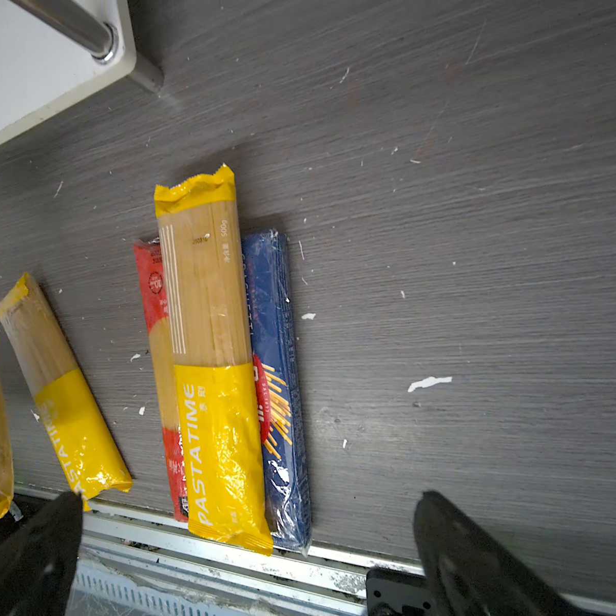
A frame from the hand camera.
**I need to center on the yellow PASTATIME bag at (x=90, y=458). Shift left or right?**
I'd say left.

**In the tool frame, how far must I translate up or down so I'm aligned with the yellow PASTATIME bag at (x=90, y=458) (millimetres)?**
You'd move 253 millimetres down.

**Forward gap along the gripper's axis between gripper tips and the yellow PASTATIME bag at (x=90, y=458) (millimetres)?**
I'd say 239 millimetres.

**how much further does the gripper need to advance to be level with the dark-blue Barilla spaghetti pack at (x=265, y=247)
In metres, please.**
0.232 metres along the approach axis.

